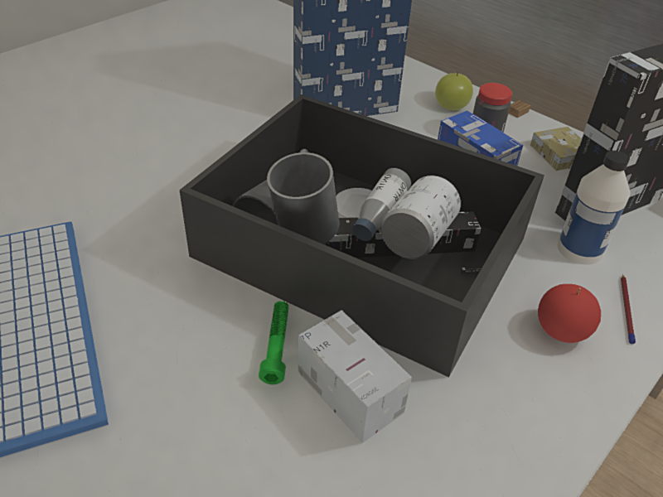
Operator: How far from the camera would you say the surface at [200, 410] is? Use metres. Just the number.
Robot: 0.736
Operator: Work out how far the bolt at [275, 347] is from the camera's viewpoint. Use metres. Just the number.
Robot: 0.776
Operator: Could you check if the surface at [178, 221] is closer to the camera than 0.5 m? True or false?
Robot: false
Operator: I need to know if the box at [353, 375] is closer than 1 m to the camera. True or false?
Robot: true
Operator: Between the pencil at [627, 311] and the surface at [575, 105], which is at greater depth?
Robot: surface at [575, 105]
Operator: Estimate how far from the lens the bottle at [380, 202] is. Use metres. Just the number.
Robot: 0.885
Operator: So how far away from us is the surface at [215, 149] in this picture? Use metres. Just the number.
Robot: 1.122
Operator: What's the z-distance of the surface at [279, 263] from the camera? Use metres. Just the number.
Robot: 0.823
